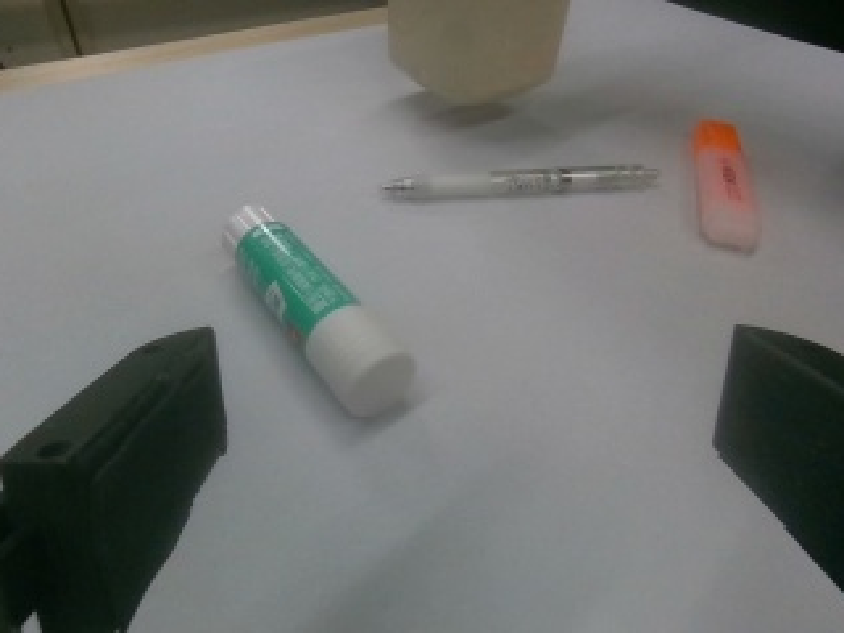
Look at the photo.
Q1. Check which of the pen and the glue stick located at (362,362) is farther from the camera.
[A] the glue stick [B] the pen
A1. [B]

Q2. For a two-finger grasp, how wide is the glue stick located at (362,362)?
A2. 2 centimetres

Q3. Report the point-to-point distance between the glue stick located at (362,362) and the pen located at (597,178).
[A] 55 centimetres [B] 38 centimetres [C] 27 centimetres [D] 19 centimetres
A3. [D]

